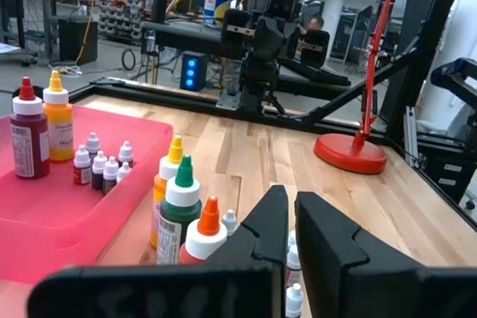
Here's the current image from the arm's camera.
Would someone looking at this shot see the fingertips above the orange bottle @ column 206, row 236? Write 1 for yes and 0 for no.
1
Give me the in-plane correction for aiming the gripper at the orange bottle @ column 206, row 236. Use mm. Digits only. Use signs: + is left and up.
+51, -75
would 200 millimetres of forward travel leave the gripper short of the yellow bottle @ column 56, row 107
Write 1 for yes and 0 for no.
1
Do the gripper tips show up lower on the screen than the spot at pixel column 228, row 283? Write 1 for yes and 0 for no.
0
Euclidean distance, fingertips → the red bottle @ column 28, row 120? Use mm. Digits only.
389
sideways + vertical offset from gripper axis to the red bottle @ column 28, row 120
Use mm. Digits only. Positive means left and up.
+290, -41
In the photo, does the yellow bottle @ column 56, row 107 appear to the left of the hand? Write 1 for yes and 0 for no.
1
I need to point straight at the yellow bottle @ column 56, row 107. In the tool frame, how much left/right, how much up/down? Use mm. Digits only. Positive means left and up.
+286, -37
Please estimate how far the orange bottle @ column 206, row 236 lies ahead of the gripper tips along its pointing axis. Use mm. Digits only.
82
